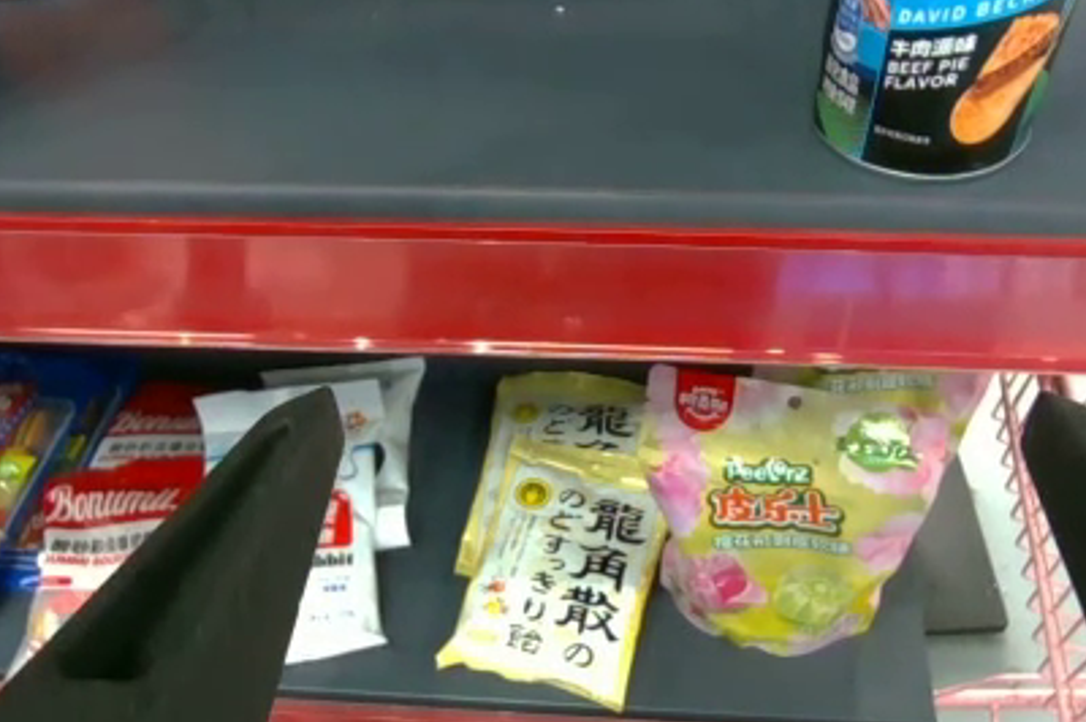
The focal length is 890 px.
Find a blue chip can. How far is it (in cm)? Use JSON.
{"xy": [943, 28], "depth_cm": 22.6}
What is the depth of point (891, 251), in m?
0.255
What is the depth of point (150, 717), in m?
0.074
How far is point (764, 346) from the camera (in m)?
0.272
